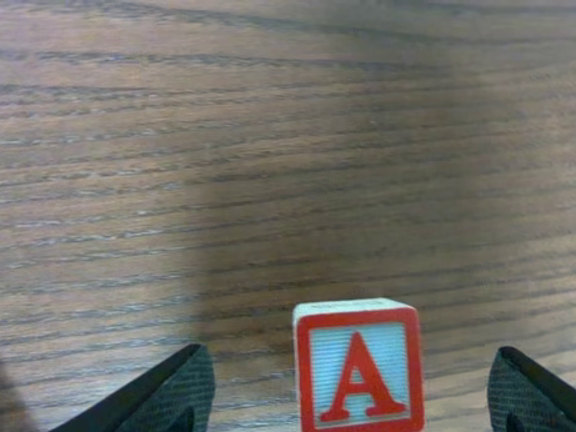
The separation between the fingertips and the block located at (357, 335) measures 0.010 metres.
